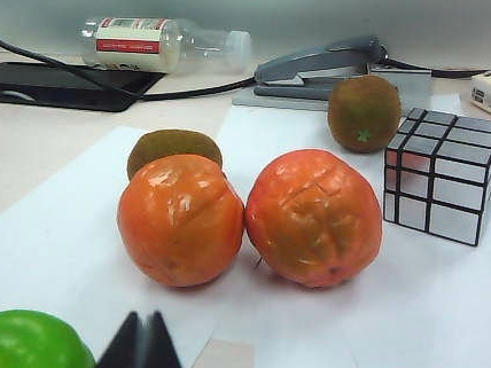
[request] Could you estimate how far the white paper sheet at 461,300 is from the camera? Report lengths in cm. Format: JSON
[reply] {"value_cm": 28.3}
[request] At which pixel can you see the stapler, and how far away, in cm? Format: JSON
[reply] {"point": [324, 64], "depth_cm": 49.7}
